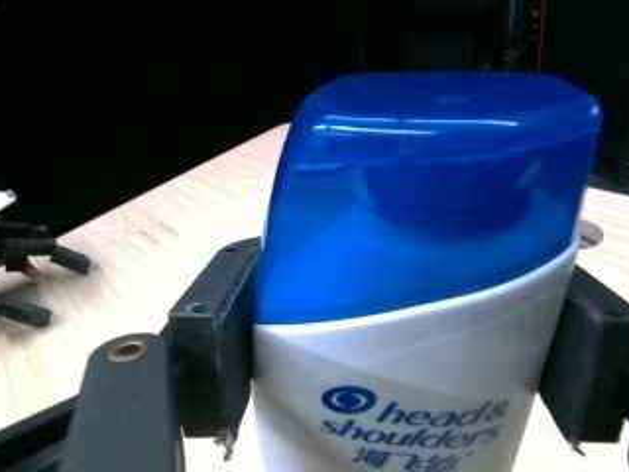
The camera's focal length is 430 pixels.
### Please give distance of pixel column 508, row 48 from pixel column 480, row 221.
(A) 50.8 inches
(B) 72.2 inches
(B)

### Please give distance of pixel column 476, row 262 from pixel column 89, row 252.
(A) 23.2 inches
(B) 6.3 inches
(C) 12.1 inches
(A)

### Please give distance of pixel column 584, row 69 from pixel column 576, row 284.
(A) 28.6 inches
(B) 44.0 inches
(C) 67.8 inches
(C)

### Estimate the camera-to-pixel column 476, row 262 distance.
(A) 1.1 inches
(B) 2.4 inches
(B)

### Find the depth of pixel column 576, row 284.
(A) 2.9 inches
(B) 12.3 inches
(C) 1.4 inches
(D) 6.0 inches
(A)

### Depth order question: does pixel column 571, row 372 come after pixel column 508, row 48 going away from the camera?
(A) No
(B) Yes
(A)

